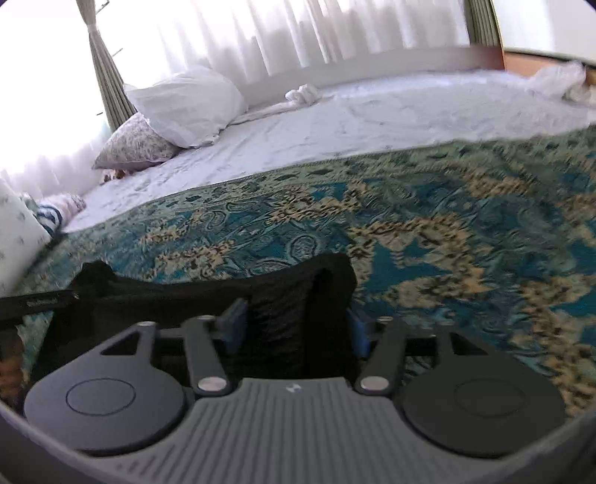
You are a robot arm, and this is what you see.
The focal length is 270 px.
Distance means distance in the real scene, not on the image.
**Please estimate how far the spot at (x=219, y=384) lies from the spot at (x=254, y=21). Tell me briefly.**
Close to 1.619 m.

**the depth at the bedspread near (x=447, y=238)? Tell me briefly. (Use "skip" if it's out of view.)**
Maybe 0.211 m.

